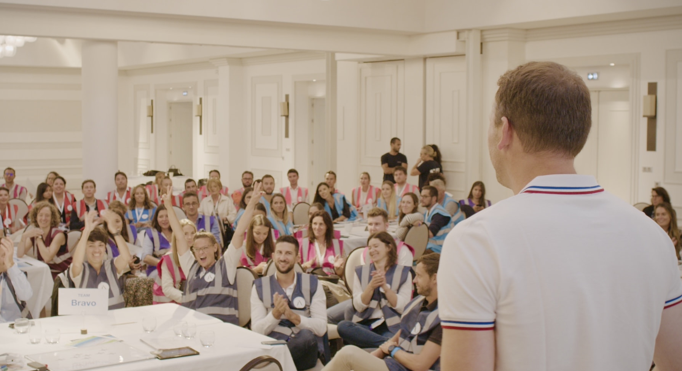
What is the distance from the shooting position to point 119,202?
704cm

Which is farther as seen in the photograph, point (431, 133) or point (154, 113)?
point (154, 113)

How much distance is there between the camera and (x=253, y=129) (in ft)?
54.4

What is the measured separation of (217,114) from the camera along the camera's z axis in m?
16.9

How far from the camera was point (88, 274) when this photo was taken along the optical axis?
5.00 metres

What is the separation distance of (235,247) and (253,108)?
11.7 meters

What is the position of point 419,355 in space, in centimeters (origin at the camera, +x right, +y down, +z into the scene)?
(43, 94, 386)

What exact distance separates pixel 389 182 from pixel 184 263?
14.5 feet

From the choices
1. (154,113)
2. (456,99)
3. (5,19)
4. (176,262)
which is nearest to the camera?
(176,262)

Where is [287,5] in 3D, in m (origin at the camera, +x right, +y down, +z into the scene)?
(-0.83, -2.79, 10.60)

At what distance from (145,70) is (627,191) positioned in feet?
46.4

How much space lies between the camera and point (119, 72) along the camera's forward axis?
20.3 meters

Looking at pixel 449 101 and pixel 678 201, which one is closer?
pixel 678 201

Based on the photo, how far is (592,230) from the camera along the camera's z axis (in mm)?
1186

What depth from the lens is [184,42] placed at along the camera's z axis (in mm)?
10150

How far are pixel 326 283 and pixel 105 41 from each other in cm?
558

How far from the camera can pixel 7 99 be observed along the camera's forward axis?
61.5 ft

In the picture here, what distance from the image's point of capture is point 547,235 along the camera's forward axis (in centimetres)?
115

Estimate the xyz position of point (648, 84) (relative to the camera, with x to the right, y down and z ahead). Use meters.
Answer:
(4.50, -1.48, 10.25)

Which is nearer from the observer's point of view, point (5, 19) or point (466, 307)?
point (466, 307)

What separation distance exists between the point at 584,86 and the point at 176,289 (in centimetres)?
468

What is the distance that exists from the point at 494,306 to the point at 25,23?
9.24 m

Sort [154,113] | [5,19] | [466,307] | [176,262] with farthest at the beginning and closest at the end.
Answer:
[154,113]
[5,19]
[176,262]
[466,307]
